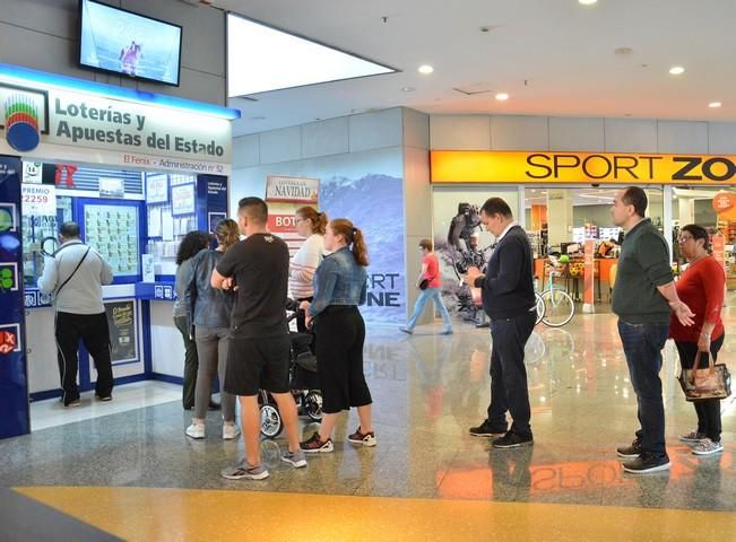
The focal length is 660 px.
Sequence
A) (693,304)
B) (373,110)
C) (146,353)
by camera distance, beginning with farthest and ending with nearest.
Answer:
(373,110)
(146,353)
(693,304)

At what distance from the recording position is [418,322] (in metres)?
11.0

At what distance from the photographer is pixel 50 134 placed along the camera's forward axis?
4.79m

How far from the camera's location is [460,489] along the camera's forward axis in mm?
3574

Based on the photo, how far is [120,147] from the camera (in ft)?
17.2

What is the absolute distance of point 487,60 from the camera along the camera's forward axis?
839 centimetres

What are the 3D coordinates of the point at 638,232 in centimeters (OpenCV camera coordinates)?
(150, -22, 364)

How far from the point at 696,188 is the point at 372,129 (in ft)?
22.4

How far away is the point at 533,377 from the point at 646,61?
472cm

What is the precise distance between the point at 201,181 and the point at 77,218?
1.23m

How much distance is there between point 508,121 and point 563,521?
377 inches

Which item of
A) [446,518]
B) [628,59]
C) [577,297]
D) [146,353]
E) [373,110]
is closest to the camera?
[446,518]

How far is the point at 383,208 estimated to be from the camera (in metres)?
11.1

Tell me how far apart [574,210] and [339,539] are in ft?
39.8

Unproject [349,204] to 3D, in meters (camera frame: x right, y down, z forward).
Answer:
(-0.32, -1.16, 11.53)

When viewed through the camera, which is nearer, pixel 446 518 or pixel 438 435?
pixel 446 518

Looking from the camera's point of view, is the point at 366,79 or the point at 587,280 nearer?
the point at 366,79

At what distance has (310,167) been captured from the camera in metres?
12.0

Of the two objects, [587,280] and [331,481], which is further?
[587,280]

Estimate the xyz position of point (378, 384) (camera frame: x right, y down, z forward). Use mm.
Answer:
(98, 1093, 6328)

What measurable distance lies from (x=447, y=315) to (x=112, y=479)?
21.5ft

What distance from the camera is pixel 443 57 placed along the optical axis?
8.20m

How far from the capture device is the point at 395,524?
10.3ft
